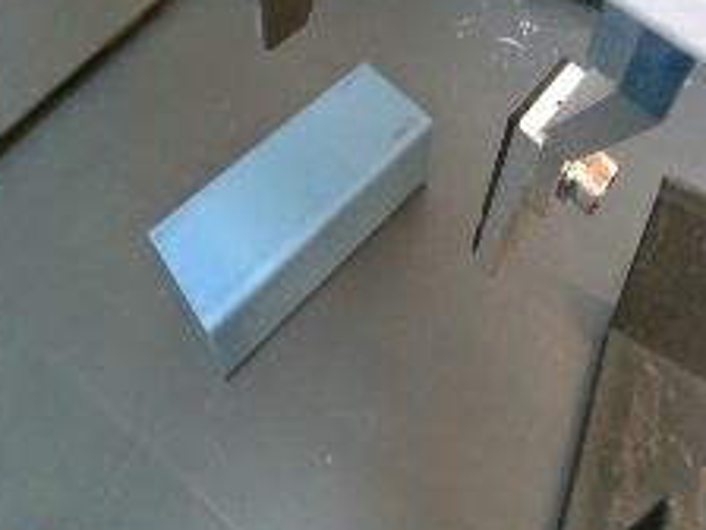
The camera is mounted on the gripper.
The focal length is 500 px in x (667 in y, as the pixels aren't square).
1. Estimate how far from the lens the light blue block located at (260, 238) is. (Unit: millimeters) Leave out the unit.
162
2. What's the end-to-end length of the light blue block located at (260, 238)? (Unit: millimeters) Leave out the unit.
98
